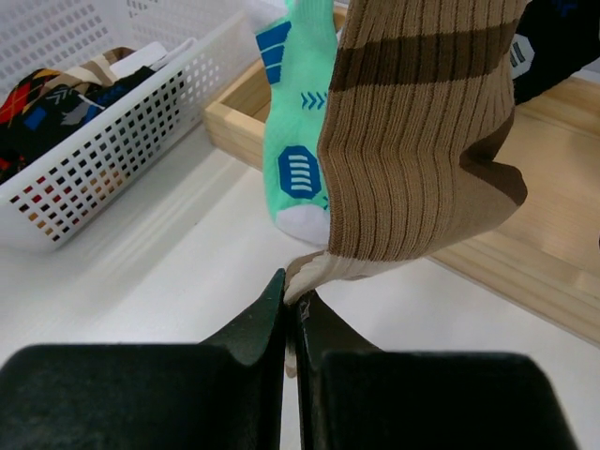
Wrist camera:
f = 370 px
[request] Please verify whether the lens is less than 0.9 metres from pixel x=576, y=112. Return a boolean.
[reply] True
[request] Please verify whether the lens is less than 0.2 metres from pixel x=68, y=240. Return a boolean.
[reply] False
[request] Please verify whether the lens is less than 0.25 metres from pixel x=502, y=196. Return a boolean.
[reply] True
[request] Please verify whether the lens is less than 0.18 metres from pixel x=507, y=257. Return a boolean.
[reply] False
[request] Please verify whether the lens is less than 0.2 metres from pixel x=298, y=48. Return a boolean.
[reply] False
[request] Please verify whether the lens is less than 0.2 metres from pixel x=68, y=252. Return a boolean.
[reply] False
